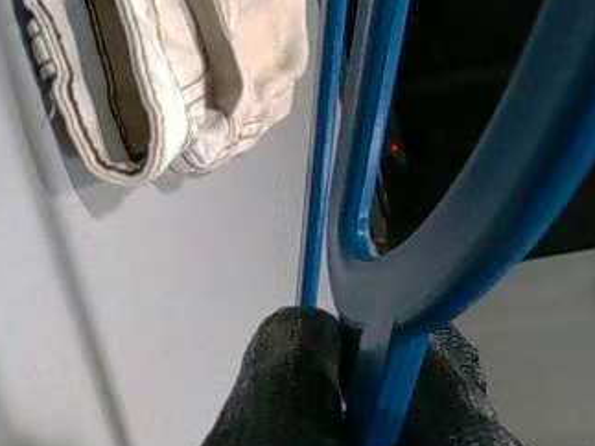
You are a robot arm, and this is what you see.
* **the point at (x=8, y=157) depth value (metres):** 0.188
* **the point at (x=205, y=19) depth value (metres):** 0.305
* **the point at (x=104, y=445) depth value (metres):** 0.208
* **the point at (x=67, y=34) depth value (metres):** 0.205
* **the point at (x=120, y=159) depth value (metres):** 0.218
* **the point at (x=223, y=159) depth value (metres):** 0.320
